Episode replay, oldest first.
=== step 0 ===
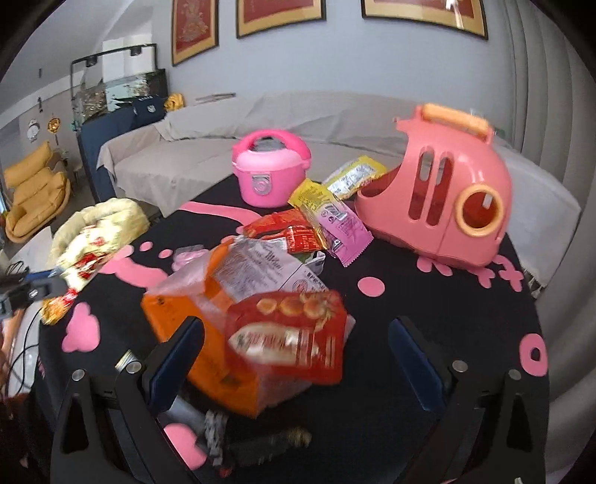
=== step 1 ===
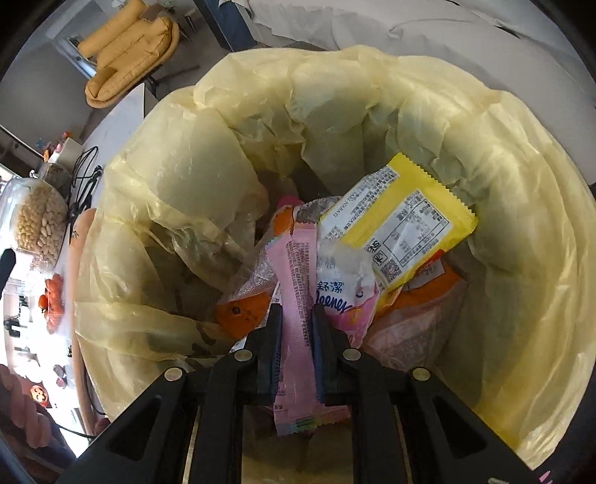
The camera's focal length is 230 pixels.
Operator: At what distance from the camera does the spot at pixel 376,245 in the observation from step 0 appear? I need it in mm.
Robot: about 274 millimeters
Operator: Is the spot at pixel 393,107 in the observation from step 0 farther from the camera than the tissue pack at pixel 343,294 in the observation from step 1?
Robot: yes
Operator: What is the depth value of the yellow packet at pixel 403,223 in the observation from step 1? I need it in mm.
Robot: about 108 millimeters
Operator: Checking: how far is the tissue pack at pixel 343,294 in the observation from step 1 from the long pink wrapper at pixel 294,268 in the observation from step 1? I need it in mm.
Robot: about 26 millimeters
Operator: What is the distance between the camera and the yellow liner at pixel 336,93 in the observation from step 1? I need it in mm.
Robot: about 96 millimeters
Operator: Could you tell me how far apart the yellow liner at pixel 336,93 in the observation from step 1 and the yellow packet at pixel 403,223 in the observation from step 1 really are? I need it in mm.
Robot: about 76 millimeters
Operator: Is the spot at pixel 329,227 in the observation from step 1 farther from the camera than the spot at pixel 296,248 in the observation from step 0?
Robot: no
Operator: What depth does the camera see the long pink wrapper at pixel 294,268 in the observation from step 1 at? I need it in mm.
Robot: about 109 millimeters
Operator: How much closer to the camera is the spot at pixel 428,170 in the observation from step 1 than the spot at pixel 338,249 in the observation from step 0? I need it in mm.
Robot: 144 millimeters
